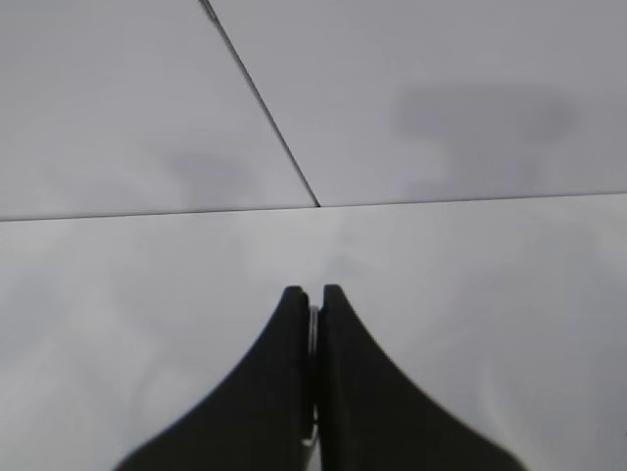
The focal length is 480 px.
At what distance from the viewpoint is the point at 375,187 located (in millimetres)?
341

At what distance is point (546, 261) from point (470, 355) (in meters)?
0.072

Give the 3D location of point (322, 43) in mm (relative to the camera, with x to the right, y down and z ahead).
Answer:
(4, -89, 248)

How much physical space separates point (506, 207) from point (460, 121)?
0.246ft

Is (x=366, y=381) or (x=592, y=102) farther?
(x=592, y=102)

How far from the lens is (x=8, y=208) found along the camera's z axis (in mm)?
488

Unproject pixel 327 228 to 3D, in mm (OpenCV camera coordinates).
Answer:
(9, 8, 359)

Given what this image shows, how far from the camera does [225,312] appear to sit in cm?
34.9

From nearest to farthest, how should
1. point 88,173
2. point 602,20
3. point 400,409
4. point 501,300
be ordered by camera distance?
1. point 400,409
2. point 602,20
3. point 501,300
4. point 88,173

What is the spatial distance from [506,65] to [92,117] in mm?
268

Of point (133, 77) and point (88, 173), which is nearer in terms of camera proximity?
point (133, 77)

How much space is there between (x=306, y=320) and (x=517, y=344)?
0.678 feet

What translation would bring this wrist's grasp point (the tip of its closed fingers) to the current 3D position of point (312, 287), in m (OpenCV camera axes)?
(-0.001, 0.024, 0.213)

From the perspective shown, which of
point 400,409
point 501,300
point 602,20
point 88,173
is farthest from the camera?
point 88,173

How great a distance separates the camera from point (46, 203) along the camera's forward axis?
0.463 meters

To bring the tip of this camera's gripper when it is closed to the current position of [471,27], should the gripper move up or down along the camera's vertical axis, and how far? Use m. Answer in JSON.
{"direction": "up", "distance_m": 0.113}

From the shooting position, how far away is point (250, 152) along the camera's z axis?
336 mm

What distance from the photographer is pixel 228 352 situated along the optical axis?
1.077ft

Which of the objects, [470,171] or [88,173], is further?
[88,173]

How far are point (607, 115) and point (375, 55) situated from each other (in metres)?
0.125

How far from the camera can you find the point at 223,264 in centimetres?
37.6

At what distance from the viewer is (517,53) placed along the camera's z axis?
0.231m

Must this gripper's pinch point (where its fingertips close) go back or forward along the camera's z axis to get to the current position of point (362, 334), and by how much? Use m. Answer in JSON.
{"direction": "back", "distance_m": 0.028}

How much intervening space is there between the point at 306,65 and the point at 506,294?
17.4cm

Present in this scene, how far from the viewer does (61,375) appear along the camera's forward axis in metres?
0.367

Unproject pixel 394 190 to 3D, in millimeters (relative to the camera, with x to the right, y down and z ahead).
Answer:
(56, -19, 340)

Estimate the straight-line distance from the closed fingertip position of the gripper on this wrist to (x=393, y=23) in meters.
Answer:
0.165
